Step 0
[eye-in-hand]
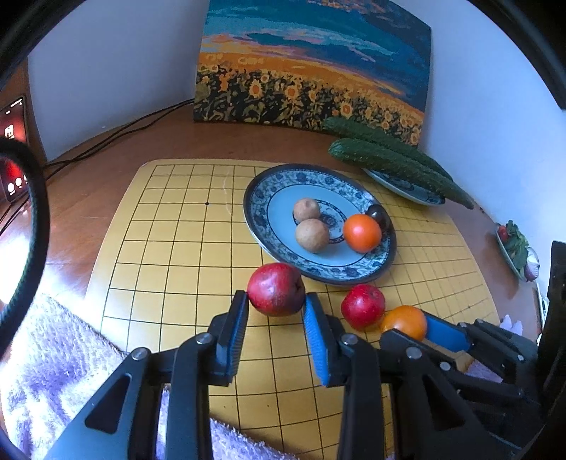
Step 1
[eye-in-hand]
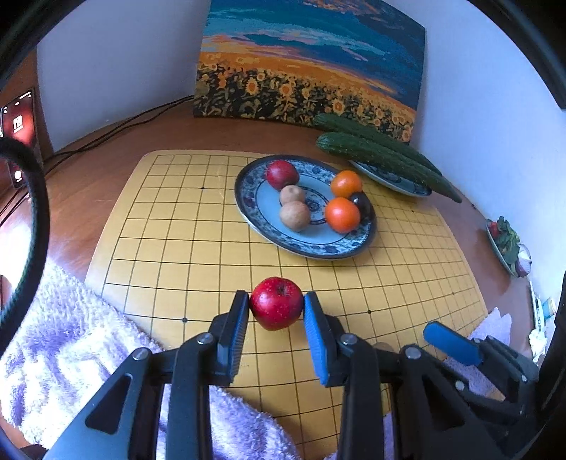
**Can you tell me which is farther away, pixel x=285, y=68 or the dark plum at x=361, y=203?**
pixel x=285, y=68

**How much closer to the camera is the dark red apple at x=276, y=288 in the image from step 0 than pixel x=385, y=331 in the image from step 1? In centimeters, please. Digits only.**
4.3

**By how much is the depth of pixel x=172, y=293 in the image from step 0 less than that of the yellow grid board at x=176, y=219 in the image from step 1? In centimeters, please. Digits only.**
4.5

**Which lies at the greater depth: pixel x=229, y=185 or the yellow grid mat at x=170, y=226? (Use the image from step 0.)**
pixel x=229, y=185

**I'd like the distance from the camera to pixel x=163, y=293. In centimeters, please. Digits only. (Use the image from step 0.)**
13.2

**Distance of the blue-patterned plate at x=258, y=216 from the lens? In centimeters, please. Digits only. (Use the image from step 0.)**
18.0

